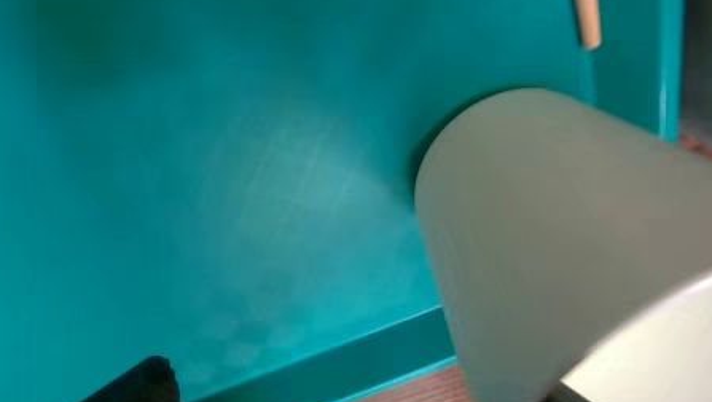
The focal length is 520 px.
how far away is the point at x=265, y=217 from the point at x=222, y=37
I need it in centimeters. 5.3 cm.
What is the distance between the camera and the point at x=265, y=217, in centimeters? 15.2 cm.
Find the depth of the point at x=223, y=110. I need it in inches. 5.2 in.
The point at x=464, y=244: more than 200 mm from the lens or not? No.
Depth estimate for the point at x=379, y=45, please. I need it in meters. 0.128 m.
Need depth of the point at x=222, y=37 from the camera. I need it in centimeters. 12.1 cm.
